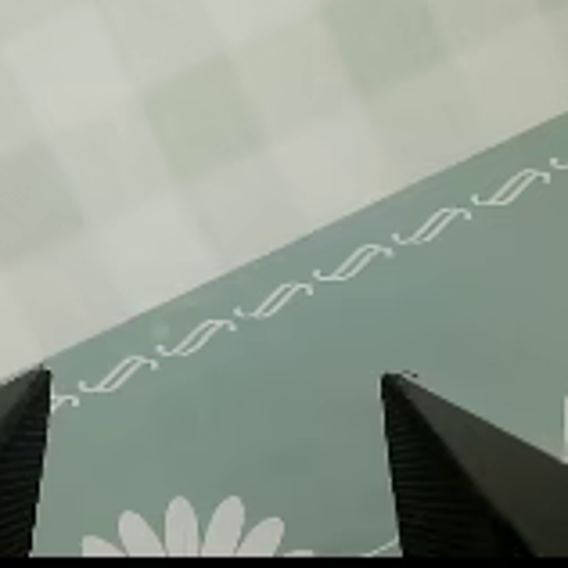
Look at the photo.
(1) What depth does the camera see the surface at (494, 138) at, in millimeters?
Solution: The depth is 350 mm.
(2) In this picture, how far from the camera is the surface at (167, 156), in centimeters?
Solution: Its depth is about 33.7 cm.
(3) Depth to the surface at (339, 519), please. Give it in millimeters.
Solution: Close to 362 mm.
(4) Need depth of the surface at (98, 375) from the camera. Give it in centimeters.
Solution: Estimated at 34.4 cm.
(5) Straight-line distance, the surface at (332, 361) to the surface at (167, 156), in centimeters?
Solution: Just about 10.6 cm.
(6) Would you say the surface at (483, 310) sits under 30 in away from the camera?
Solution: yes
